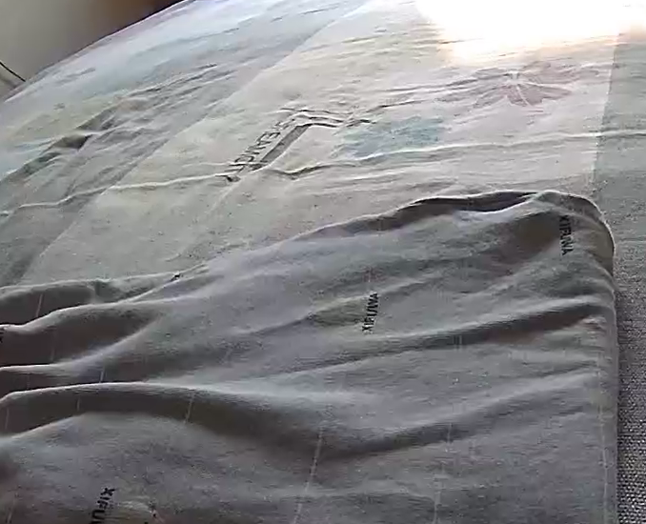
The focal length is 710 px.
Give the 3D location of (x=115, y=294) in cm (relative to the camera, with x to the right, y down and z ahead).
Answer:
(-10.0, 1.3, 33.5)

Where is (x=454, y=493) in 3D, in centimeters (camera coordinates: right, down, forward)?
(3.6, 6.3, 18.5)

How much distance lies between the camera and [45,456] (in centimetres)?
23.2

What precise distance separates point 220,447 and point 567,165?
0.236 m

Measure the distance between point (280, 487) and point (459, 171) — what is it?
0.750 feet

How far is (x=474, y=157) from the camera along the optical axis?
0.392 metres

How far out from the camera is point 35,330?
30.4 cm

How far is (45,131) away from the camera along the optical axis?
83.5 centimetres

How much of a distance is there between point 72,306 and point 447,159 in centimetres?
21.8

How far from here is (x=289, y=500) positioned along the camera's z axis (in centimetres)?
19.8

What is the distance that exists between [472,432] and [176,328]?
12.8cm

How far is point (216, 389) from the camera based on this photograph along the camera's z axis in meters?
0.235

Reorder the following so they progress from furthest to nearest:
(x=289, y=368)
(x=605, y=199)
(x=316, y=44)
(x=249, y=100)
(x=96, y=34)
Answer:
(x=96, y=34)
(x=316, y=44)
(x=249, y=100)
(x=605, y=199)
(x=289, y=368)

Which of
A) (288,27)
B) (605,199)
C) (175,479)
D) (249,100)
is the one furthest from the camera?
(288,27)

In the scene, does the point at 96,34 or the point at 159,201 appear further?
the point at 96,34

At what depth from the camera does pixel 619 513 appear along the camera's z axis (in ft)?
0.538

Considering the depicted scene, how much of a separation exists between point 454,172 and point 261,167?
142 millimetres

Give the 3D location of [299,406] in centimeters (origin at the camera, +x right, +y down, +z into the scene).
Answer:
(-0.8, 4.6, 22.3)

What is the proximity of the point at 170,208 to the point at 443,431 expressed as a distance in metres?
0.301

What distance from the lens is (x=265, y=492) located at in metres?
0.202

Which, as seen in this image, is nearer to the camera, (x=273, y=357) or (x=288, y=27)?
(x=273, y=357)

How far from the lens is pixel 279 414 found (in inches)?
8.71

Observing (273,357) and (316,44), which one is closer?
(273,357)
